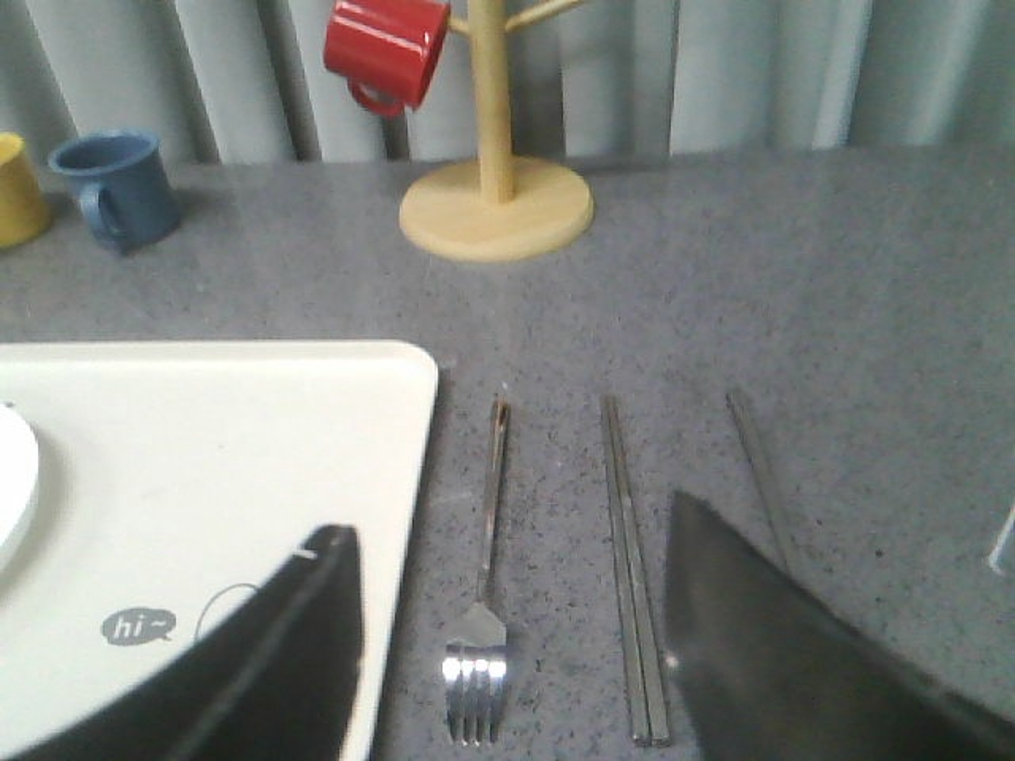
A guess about which side of the wooden mug tree the blue mug seen at (114, 173) is on turned out correct. Which side was guessed, left or right?
Answer: Left.
After turning this image a quarter turn clockwise, is the wooden mug tree below or above the blue mug seen at (114, 173)?
Answer: Below.
If pixels are streamed from the bottom row upward, does the red mug seen at (383, 43) arrive after the wooden mug tree?
Answer: Yes.
